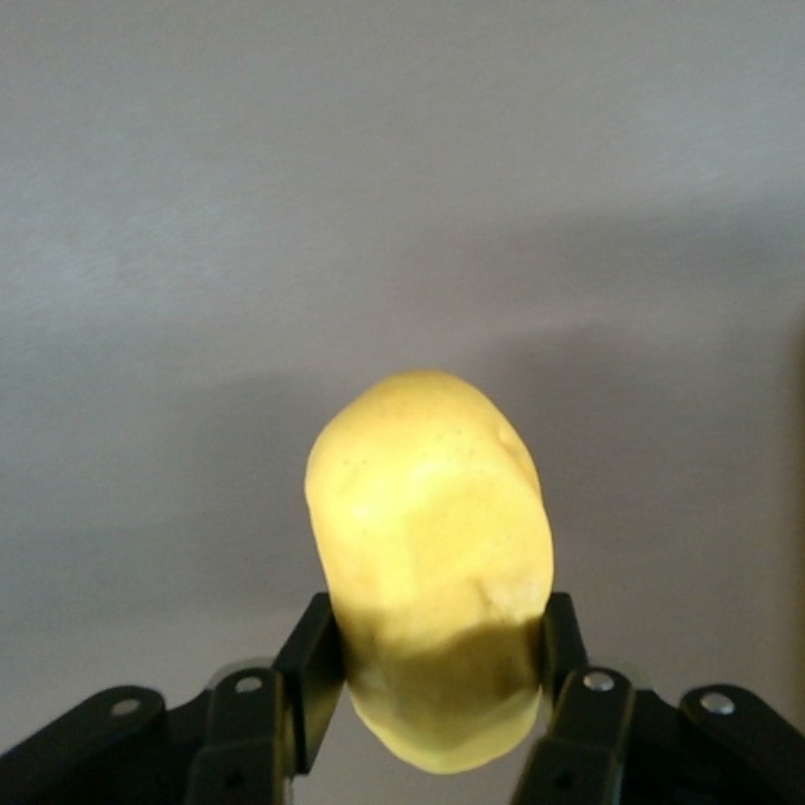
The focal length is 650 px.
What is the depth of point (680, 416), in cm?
25.6
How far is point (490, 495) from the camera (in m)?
0.132
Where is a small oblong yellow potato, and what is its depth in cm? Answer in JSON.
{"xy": [423, 493], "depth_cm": 12.6}
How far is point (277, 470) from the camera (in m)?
0.249
